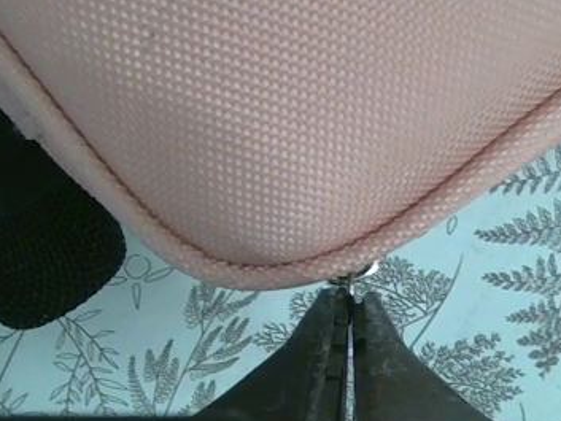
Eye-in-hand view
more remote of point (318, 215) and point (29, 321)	point (29, 321)
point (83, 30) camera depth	9.8cm
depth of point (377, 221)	11.4cm
